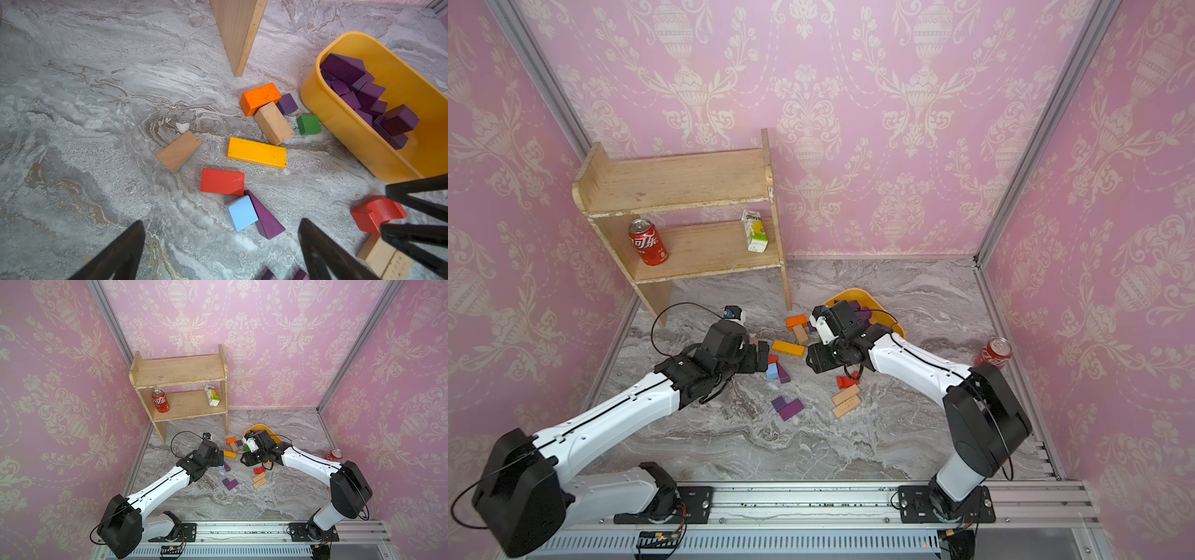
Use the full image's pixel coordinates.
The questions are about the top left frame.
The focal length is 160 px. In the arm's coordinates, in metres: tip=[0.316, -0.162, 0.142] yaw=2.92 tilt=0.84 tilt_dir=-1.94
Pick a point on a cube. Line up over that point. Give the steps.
Cube: pixel (287, 104)
Spot straight below the gripper: (207, 211)
Offset right in the picture ≈ 0.133 m
Offset up in the picture ≈ 0.159 m
Picture right, in the arm's axes = (cos(yaw), sin(yaw)) = (cos(2.92), sin(2.92)) = (-0.976, 0.220)
Picture up, in the arm's axes = (-sin(yaw), cos(yaw)) = (-0.220, -0.976)
Move = offset right · picture right + offset up · picture up = 0.133 · (-0.976, 0.220) + 0.159 · (-0.220, -0.976) = (-0.165, -0.126) m
New position = tip + move = (0.316, -0.162) + (-0.165, -0.126) = (0.151, -0.288) m
Distance to move = √((-0.165)² + (-0.126)²) = 0.208 m
Lined up before the move (within 0.02 m)? 0.208 ≥ 0.02, so no
